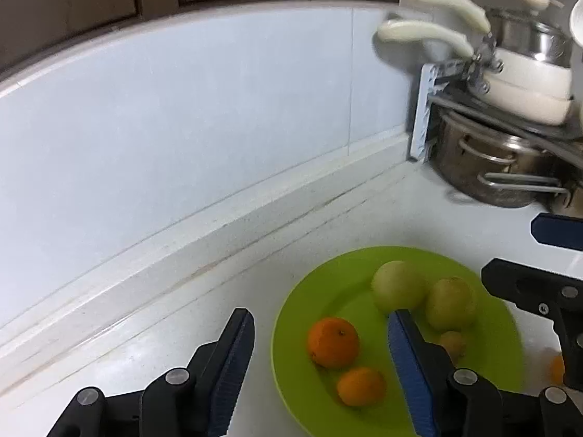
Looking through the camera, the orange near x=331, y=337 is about 234 millimeters away.
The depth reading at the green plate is 197 millimeters.
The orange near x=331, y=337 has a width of 40 millimeters.
